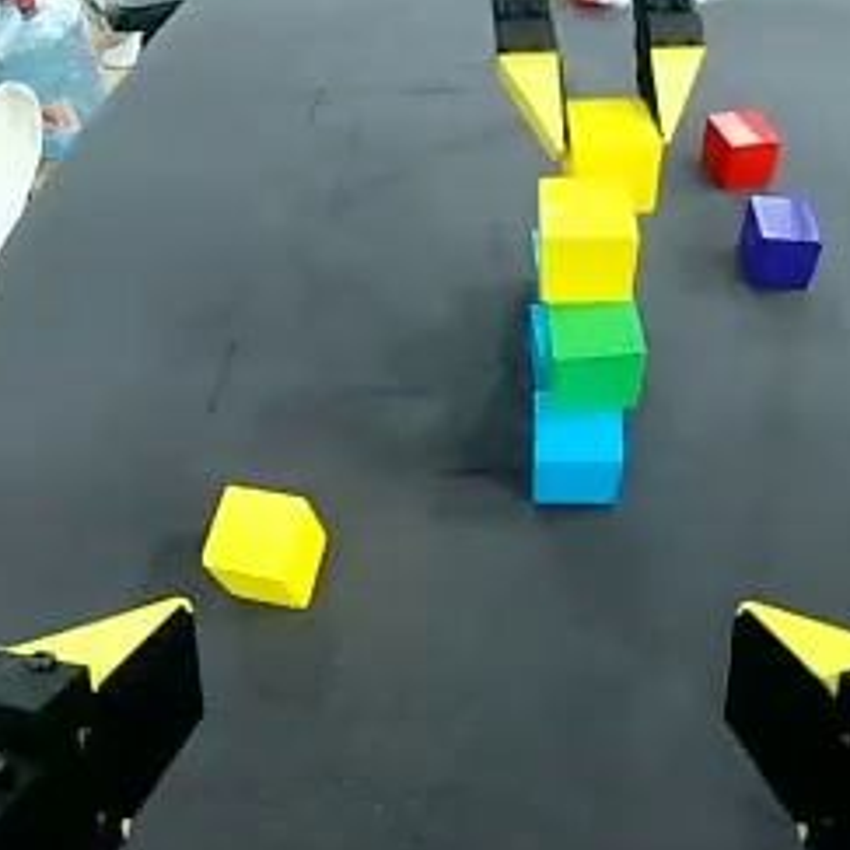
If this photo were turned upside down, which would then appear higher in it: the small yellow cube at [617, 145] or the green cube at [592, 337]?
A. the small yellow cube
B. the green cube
B
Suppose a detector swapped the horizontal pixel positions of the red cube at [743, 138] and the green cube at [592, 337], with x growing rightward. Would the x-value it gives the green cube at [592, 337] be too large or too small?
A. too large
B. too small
A
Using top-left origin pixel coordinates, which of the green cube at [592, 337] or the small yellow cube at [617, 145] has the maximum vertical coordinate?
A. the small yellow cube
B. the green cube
B
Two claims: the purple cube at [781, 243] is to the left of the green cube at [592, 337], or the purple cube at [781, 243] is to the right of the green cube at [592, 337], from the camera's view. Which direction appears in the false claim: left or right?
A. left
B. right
A
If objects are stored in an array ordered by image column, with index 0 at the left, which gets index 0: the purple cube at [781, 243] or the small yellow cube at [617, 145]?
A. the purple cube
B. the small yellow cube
B
